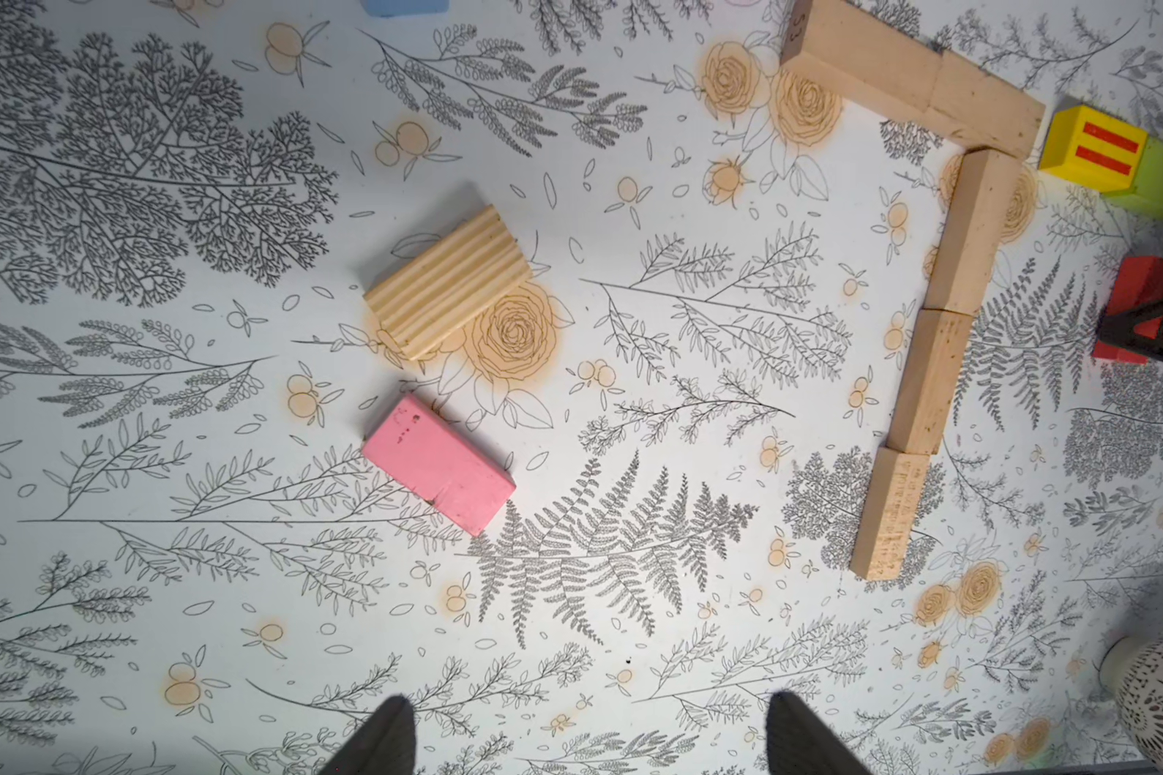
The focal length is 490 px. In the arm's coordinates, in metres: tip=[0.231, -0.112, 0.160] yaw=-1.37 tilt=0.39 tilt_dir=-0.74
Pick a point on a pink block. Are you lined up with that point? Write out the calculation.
Pink block: at (413, 446)
Spot straight below the gripper: (487, 486)
Offset right in the image ≈ -0.030 m
Offset up in the image ≈ 0.019 m
Image right, in the arm's axes = (cos(yaw), sin(yaw)) = (cos(-1.37), sin(-1.37)) = (0.199, -0.980)
Image up, in the arm's axes = (-sin(yaw), cos(yaw)) = (0.980, 0.199)
Move = offset right × image right + offset up × image up = -0.030 × (0.199, -0.980) + 0.019 × (0.980, 0.199) = (0.013, 0.033) m
New position = tip + move = (0.231, -0.112) + (0.013, 0.033) = (0.244, -0.079) m
Distance to move = √(0.013² + 0.033²) = 0.035 m
Lined up (within 0.02 m)? 0.035 ≥ 0.02, so no
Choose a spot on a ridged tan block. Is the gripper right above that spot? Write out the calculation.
Ridged tan block: at (457, 279)
Spot straight below the gripper: (487, 486)
Offset right in the image ≈ -0.008 m
Offset up in the image ≈ 0.082 m
Image right, in the arm's axes = (cos(yaw), sin(yaw)) = (cos(-1.37), sin(-1.37)) = (0.199, -0.980)
Image up, in the arm's axes = (-sin(yaw), cos(yaw)) = (0.980, 0.199)
Move = offset right × image right + offset up × image up = -0.008 × (0.199, -0.980) + 0.082 × (0.980, 0.199) = (0.079, 0.024) m
New position = tip + move = (0.231, -0.112) + (0.079, 0.024) = (0.310, -0.088) m
Distance to move = √(0.079² + 0.024²) = 0.083 m
Lined up (within 0.02 m)? 0.083 ≥ 0.02, so no
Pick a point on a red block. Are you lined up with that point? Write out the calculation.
Red block: at (1145, 279)
Spot straight below the gripper: (487, 486)
Offset right in the image ≈ 0.408 m
Offset up in the image ≈ 0.085 m
Image right, in the arm's axes = (cos(yaw), sin(yaw)) = (cos(-1.37), sin(-1.37)) = (0.199, -0.980)
Image up, in the arm's axes = (-sin(yaw), cos(yaw)) = (0.980, 0.199)
Move = offset right × image right + offset up × image up = 0.408 × (0.199, -0.980) + 0.085 × (0.980, 0.199) = (0.164, -0.383) m
New position = tip + move = (0.231, -0.112) + (0.164, -0.383) = (0.395, -0.495) m
Distance to move = √(0.164² + (-0.383)²) = 0.417 m
Lined up (within 0.02 m)? 0.417 ≥ 0.02, so no
